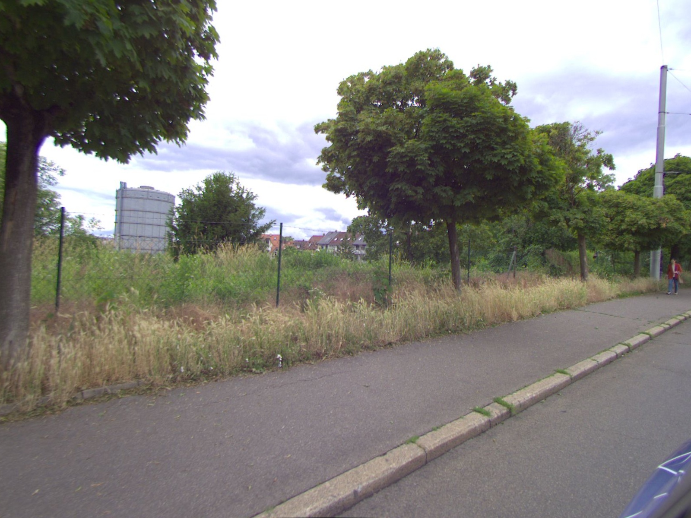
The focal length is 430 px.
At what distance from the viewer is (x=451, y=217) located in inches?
333

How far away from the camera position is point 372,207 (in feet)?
30.6

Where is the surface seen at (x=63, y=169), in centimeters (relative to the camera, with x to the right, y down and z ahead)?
(-904, -275, 1336)

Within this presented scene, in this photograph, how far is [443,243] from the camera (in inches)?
915

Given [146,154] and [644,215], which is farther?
[644,215]

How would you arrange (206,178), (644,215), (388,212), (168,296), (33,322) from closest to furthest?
1. (33,322)
2. (168,296)
3. (388,212)
4. (206,178)
5. (644,215)

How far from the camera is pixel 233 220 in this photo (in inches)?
532

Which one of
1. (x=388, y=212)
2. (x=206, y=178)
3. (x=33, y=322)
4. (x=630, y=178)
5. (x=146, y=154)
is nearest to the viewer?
(x=146, y=154)

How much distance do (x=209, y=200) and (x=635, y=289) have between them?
53.2ft

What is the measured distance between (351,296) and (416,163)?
2.47 metres

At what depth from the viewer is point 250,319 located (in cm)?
615

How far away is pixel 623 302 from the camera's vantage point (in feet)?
45.0

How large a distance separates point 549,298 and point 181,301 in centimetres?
900

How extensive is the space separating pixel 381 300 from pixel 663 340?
17.9 ft

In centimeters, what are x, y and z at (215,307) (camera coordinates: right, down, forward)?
(-179, 64, 585)

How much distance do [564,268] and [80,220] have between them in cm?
1641

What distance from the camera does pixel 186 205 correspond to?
43.8 ft

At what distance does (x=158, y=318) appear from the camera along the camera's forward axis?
17.2 ft

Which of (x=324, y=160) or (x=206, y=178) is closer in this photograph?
(x=324, y=160)

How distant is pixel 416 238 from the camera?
2375cm

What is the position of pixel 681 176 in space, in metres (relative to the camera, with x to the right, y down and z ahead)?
(17.77, -4.22, 23.47)

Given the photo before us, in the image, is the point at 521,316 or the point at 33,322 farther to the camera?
the point at 521,316

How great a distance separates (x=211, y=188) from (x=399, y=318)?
369 inches
